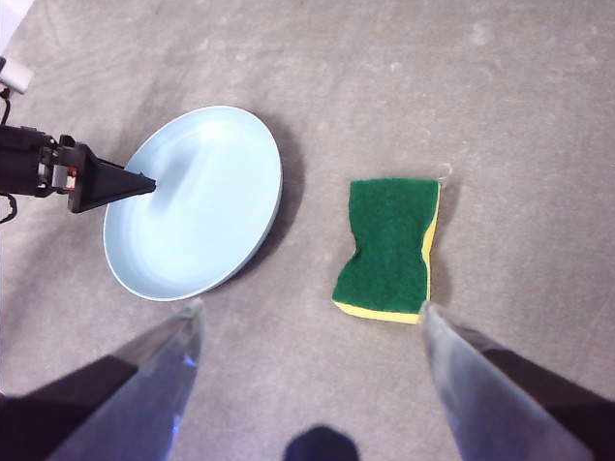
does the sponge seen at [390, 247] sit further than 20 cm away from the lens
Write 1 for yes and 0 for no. 1
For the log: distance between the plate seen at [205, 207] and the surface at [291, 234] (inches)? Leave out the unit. 3.9
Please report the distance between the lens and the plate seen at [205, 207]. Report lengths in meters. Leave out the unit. 0.427
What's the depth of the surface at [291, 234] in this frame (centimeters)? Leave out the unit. 38.5
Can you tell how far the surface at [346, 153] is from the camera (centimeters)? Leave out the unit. 39.3
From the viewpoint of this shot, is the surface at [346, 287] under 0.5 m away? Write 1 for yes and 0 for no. 1
